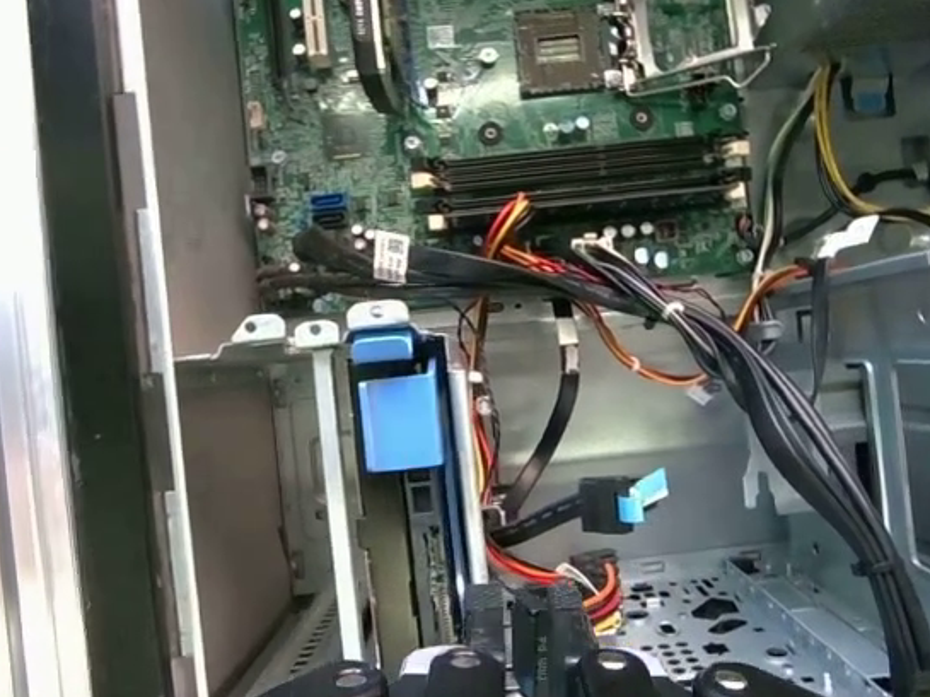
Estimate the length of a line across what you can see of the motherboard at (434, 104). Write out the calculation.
True size ≈ 24.3 cm
Opposite edges: (244, 104), (739, 104)
Size in the image = 739 - 244 = 495 px
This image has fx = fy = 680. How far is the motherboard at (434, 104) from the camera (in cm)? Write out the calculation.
Distance from the camera = focal length · true size / size in the image = 680 · 24.3 / 495 = 33.4 cm
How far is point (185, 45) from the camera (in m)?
0.272
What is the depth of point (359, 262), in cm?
26.7
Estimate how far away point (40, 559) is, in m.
0.347
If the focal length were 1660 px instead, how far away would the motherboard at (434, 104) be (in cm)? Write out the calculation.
Distance from the camera = focal length · true size / size in the image = 1660 · 24.3 / 495 = 81.5 cm
